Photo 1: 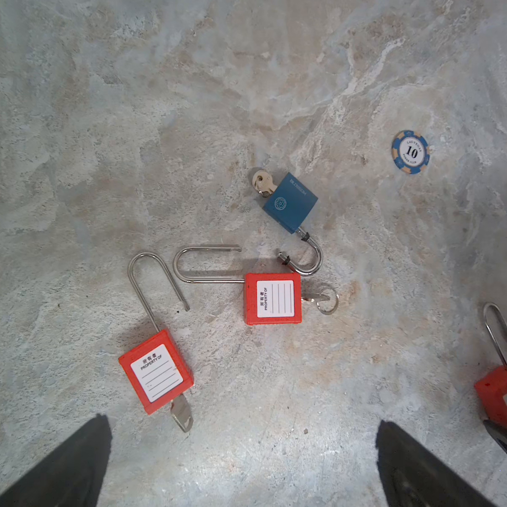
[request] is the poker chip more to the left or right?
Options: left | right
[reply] right
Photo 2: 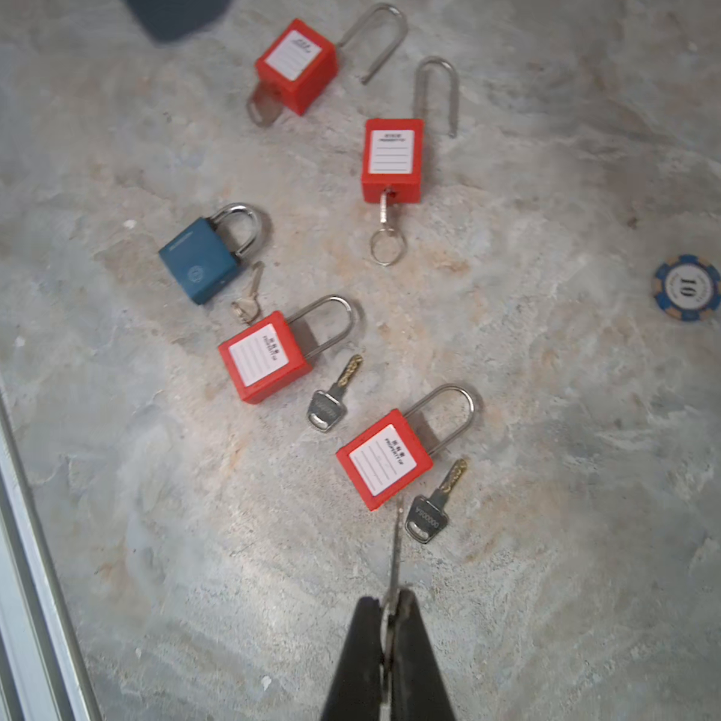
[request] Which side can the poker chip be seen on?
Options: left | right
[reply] right
